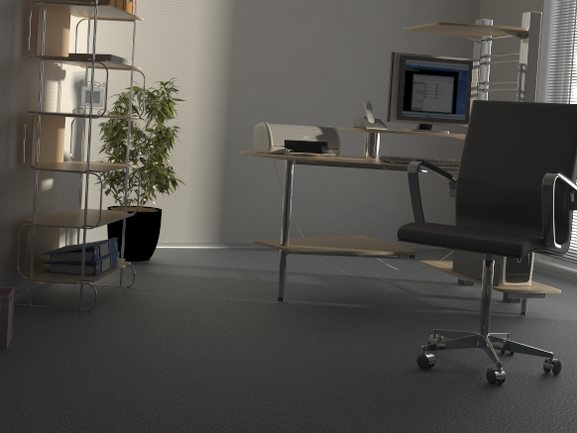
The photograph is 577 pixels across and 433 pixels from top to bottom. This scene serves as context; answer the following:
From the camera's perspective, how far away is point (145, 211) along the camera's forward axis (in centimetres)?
535

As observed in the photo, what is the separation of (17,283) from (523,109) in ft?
8.03

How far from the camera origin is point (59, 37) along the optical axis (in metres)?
4.26

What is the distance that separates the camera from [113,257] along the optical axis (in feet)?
14.2

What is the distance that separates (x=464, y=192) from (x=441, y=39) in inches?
123

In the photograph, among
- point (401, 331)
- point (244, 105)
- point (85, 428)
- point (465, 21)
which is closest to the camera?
point (85, 428)

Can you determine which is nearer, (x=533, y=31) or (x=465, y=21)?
(x=533, y=31)

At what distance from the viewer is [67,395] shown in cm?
283

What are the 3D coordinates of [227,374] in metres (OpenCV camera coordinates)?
(-0.22, 0.56, 3.17)

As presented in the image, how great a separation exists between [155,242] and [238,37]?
5.18ft

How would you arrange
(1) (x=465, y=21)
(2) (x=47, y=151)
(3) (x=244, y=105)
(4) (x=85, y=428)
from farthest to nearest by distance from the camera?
(1) (x=465, y=21), (3) (x=244, y=105), (2) (x=47, y=151), (4) (x=85, y=428)

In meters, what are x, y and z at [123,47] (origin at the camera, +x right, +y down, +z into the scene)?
(-1.08, -1.11, 5.72)

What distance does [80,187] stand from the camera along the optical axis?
454cm

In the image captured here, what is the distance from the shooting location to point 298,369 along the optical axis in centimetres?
328

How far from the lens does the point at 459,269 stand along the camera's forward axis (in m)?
4.80

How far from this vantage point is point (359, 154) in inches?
252

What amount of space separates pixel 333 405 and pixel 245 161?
134 inches

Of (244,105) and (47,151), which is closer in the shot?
(47,151)

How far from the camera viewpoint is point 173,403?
2817mm

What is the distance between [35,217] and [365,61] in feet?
10.1

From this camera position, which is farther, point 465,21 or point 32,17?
point 465,21

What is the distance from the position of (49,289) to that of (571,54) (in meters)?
3.72

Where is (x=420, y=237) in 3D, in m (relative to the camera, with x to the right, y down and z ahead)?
(0.49, 0.08, 3.26)
